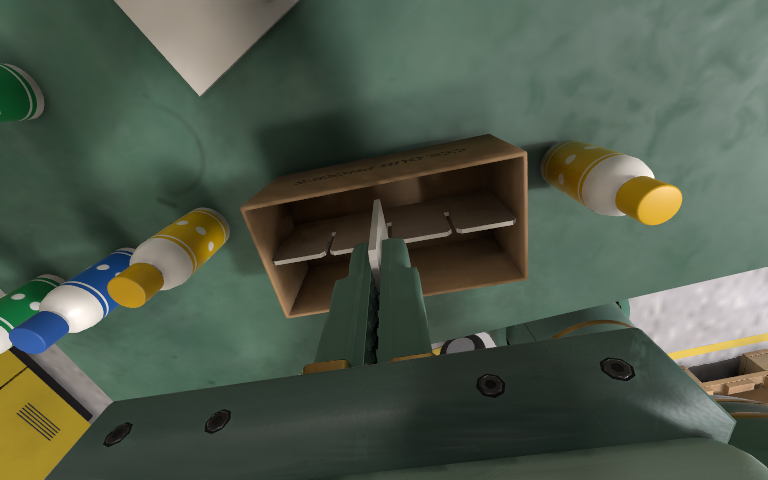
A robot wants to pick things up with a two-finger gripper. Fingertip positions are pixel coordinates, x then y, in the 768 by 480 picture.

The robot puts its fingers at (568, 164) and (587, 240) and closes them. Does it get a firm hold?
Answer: No

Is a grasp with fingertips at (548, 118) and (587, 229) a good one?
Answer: No

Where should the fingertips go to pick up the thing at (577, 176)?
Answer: [[586, 226], [649, 140]]

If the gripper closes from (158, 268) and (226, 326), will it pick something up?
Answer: No

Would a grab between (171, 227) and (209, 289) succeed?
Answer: No

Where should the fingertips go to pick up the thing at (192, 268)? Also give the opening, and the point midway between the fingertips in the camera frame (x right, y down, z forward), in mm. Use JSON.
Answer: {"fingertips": [[125, 233], [194, 292]], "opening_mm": 58, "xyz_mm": [-154, 17, 222]}

